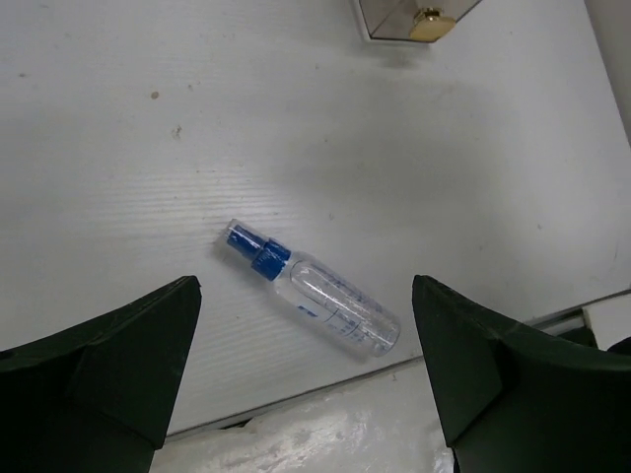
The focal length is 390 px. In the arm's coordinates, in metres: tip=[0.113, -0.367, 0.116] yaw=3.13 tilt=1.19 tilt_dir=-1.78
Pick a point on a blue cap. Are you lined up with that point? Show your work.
Blue cap: at (268, 255)
Going straight down, the gripper lands at: (235, 307)
Error right in the image ≈ 0.013 m
Error up in the image ≈ 0.029 m
Image right, in the arm's axes = (cos(yaw), sin(yaw)) = (cos(3.13), sin(3.13)) = (-1.000, 0.012)
Image up, in the arm's axes = (-sin(yaw), cos(yaw)) = (-0.012, -1.000)
Move = error right × image right + error up × image up = 0.013 × (-1.000, 0.012) + 0.029 × (-0.012, -1.000) = (-0.013, -0.029) m
Target = tip + move = (0.113, -0.367) + (-0.013, -0.029) = (0.100, -0.396) m
Length of the move = √((-0.013)² + (-0.029)²) = 0.032 m
Lined up (within 0.02 m)? 0.032 ≥ 0.02, so no
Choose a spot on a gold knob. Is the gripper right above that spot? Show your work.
Gold knob: at (430, 27)
Going straight down, the gripper lands at: (235, 307)
Error right in the image ≈ 0.145 m
Error up in the image ≈ 0.239 m
Image right, in the arm's axes = (cos(yaw), sin(yaw)) = (cos(3.13), sin(3.13)) = (-1.000, 0.012)
Image up, in the arm's axes = (-sin(yaw), cos(yaw)) = (-0.012, -1.000)
Move = error right × image right + error up × image up = 0.145 × (-1.000, 0.012) + 0.239 × (-0.012, -1.000) = (-0.148, -0.237) m
Target = tip + move = (0.113, -0.367) + (-0.148, -0.237) = (-0.035, -0.604) m
Length of the move = √((-0.148)² + (-0.237)²) = 0.279 m
Lined up (within 0.02 m)? 0.279 ≥ 0.02, so no
